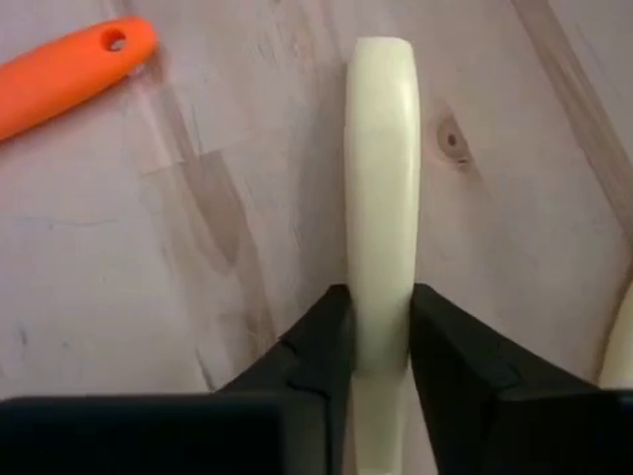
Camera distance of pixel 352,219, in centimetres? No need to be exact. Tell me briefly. Estimated at 10 centimetres.
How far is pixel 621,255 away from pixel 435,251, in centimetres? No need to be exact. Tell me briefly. About 5 centimetres, straight-line.
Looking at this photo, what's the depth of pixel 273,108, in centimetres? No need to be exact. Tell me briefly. Somewhere near 12 centimetres.
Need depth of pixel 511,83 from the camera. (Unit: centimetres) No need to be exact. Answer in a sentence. The camera is 12 centimetres from pixel 511,83.
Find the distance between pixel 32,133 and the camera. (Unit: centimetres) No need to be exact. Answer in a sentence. Pixel 32,133 sits about 12 centimetres away.
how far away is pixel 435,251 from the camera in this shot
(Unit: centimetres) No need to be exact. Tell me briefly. Approximately 11 centimetres.
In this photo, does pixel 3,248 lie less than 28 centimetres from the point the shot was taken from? Yes.
